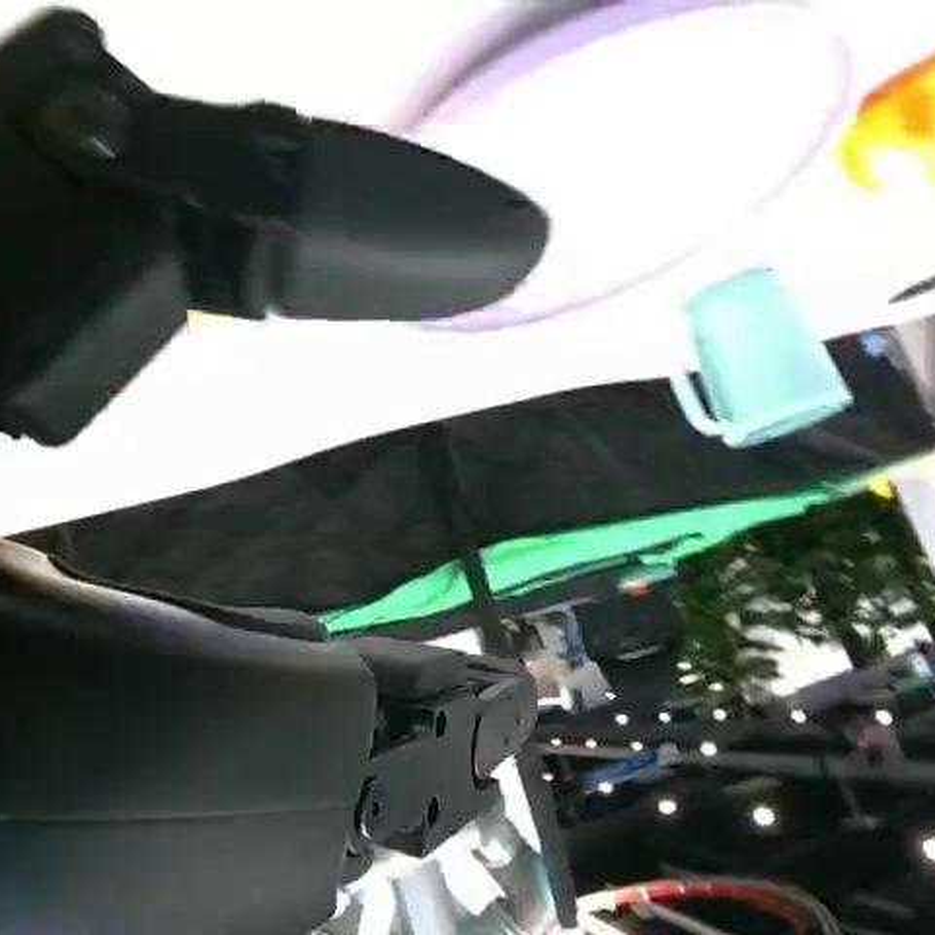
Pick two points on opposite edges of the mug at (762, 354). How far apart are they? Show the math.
Actual size ≈ 9.3 cm
Edge pixels: (677, 397), (815, 328)
Size in pixels = √((815 − 677)² + (397 − 328)²) = 154 px
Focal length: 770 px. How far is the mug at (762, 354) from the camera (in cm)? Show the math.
Depth = focal length × actual size ÷ size in pixels = 770 × 9.3 ÷ 154 = 46.5 cm
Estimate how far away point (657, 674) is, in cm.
309.0
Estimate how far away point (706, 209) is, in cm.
34.9
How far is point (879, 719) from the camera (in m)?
4.319
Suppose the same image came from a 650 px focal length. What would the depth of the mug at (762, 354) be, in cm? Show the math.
Depth = focal length × actual size ÷ size in pixels = 650 × 9.3 ÷ 154 = 39.3 cm
